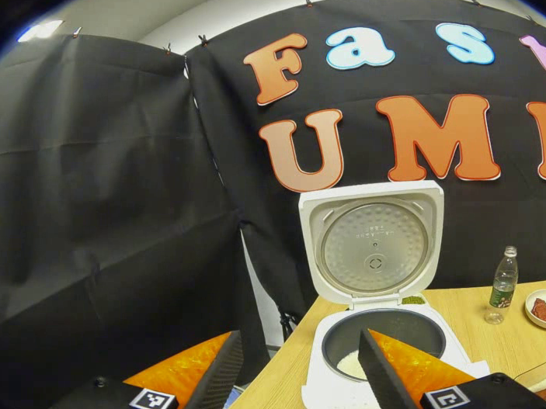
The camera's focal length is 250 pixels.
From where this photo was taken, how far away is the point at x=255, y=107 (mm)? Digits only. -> 915
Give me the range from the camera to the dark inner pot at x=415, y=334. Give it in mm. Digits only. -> 345
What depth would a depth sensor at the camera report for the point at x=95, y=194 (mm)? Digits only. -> 542
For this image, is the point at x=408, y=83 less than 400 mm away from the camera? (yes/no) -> no
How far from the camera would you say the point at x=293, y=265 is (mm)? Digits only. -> 1012
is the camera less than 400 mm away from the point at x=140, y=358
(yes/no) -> no
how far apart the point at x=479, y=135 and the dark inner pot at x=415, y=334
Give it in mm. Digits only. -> 617
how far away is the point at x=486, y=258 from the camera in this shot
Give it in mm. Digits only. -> 526
